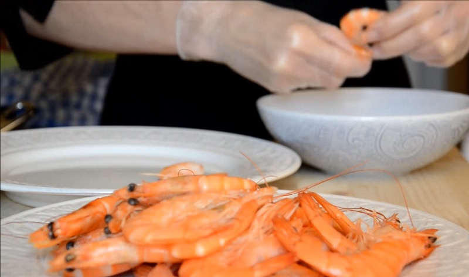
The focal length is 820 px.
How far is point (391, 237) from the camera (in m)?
0.390
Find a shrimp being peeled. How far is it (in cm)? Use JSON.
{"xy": [359, 28], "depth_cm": 65.6}
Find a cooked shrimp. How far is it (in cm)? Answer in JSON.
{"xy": [189, 216], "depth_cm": 38.0}
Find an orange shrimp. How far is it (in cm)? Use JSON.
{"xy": [149, 250], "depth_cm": 37.6}
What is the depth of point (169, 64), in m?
0.811
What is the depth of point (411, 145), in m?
0.540
